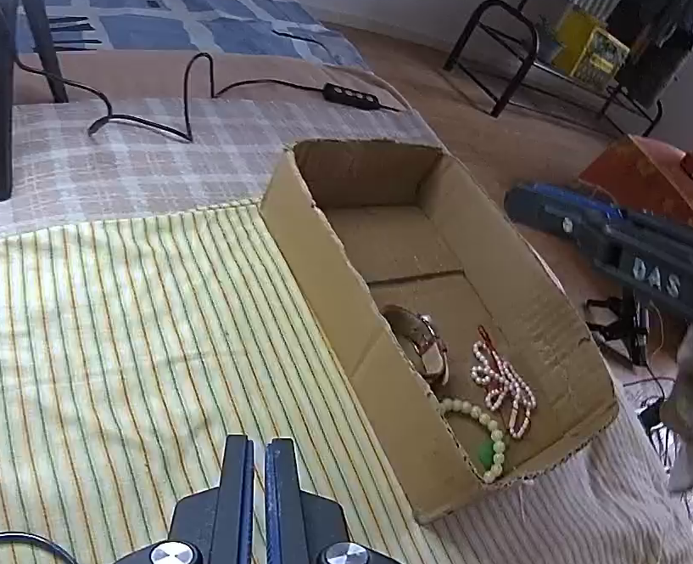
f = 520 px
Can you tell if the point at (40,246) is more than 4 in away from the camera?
yes
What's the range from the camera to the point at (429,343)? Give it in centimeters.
34.6 cm
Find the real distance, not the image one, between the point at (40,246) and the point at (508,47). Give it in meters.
1.891 m
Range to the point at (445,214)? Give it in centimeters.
44.8 cm
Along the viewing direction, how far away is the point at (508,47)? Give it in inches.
69.2 in
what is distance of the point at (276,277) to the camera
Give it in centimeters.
34.7 cm
